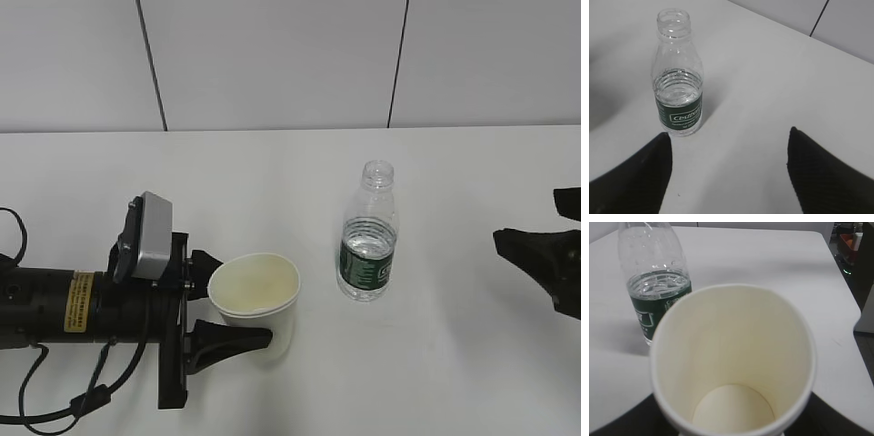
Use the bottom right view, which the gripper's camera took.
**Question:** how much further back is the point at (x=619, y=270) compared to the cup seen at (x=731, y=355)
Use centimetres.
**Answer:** 30.4

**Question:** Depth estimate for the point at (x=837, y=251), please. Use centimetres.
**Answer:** 224.2

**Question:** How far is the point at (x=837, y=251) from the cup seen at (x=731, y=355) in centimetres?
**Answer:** 246.9

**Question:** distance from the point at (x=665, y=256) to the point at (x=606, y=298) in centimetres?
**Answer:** 21.0

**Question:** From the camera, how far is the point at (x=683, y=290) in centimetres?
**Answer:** 21.8

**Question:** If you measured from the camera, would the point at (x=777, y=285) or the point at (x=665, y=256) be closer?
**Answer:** point at (x=665, y=256)

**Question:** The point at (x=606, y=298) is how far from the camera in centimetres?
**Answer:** 35.7

